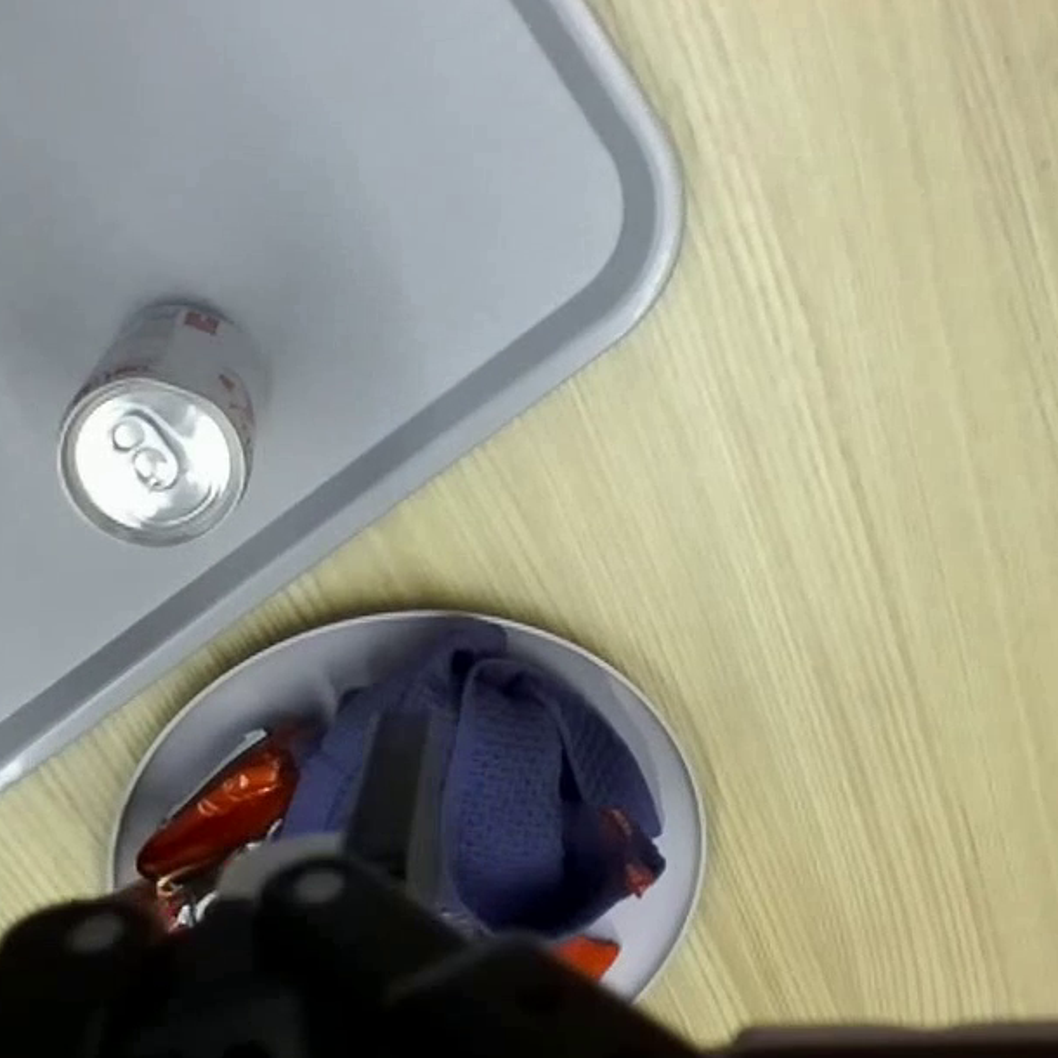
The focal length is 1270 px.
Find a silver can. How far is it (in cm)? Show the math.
Location: (155, 436)
Edges: (77, 394), (250, 452)
Apparent span = sqrt((250 - 77)^2 + (452 - 394)^2) = 182 px
Actual span ≈ 5.1 cm
Depth = focal length * actual span / apparent span = 1270 * 5.1 / 182 = 35.6 cm
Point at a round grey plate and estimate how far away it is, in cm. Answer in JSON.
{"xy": [293, 679], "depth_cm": 52.6}
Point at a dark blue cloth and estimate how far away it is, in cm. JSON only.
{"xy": [548, 817], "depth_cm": 49.3}
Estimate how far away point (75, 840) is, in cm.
54.9
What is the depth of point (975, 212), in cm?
49.6
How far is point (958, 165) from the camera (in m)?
0.487
